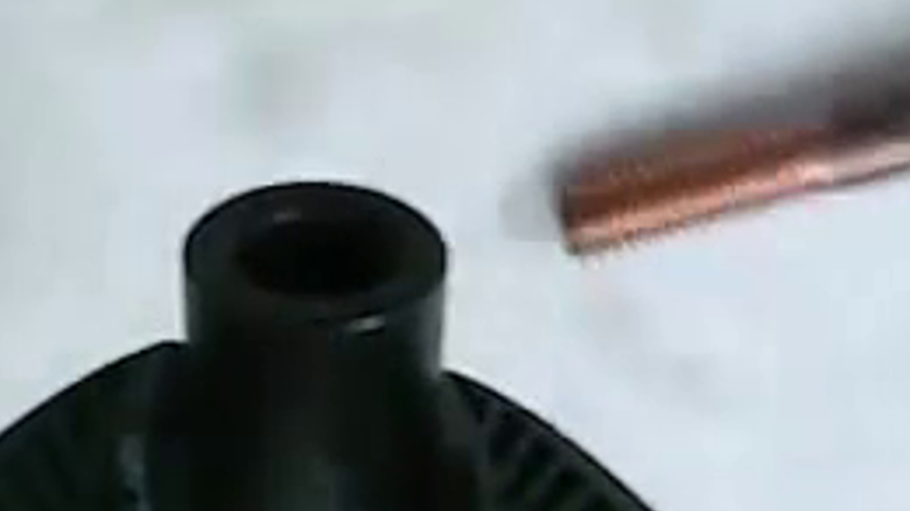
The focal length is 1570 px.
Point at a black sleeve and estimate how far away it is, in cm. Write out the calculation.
Location: (320, 474)
Edge pixels: (174, 423), (446, 455)
Size in pixels = √((446 − 174)² + (455 − 423)²) = 274 px
Physical size ≈ 2.1 cm
Distance from the camera = focal length × physical size / size in pixels = 1570 × 2.1 / 274 = 12.0 cm
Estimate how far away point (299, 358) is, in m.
0.111
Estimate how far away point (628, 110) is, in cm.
17.1
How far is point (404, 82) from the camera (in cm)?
16.9
